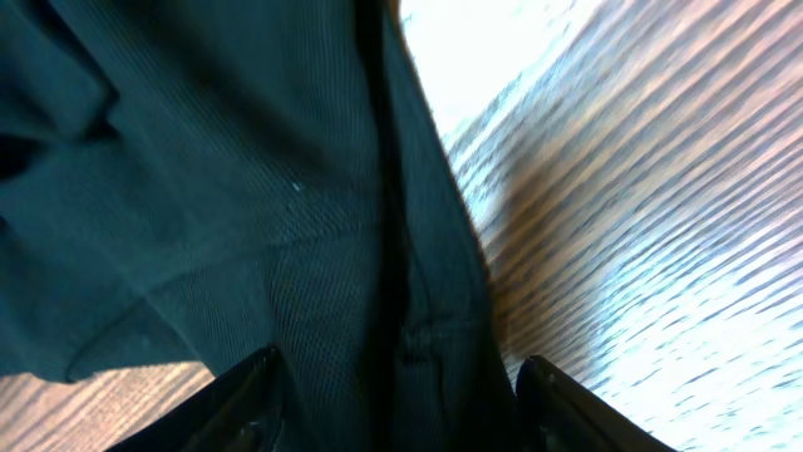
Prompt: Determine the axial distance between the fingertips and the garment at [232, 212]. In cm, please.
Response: 1.5 cm.

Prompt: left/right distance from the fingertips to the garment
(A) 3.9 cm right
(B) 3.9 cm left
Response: B

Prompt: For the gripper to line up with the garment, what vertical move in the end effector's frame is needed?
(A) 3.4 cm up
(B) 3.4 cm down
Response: A

